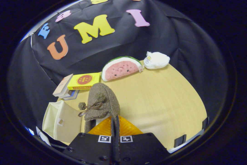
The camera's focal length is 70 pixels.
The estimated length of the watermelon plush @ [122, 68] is 285mm.
